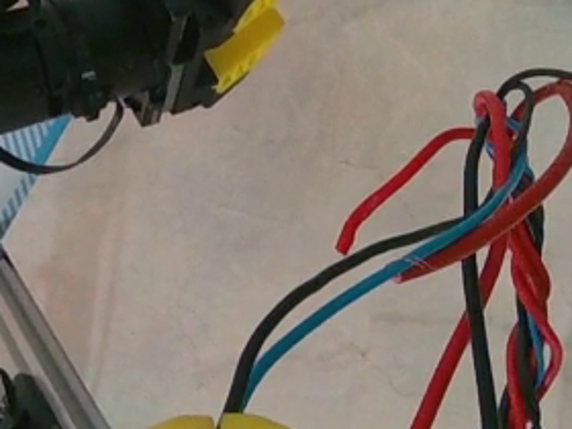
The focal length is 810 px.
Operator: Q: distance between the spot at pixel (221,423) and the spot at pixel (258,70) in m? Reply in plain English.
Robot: A string stretched from the spot at pixel (221,423) to the spot at pixel (258,70) would measure 0.481 m.
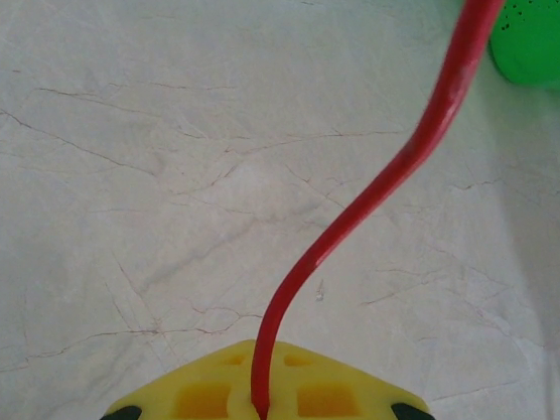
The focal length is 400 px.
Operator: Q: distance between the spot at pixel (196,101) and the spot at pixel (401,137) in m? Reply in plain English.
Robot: A string stretched from the spot at pixel (196,101) to the spot at pixel (401,137) would measure 0.142 m.
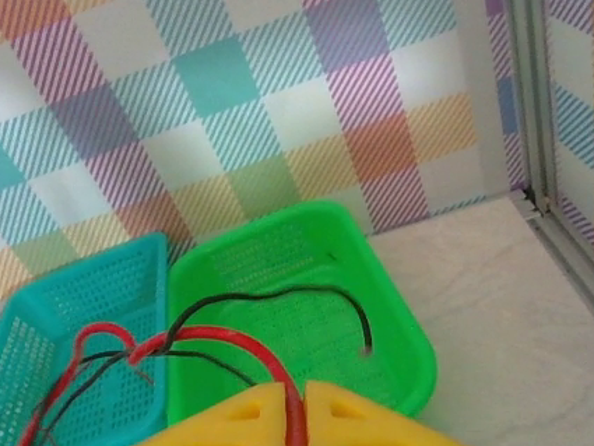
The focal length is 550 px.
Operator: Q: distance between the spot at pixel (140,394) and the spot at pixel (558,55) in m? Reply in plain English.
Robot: A string stretched from the spot at pixel (140,394) to the spot at pixel (558,55) would measure 0.671 m.
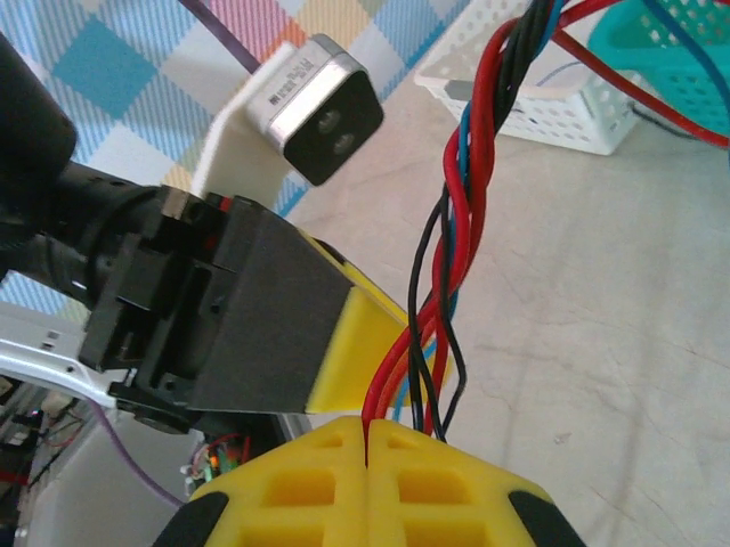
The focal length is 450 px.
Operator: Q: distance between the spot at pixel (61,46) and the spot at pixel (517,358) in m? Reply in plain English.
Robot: A string stretched from the spot at pixel (61,46) to the spot at pixel (517,358) would measure 0.615 m.
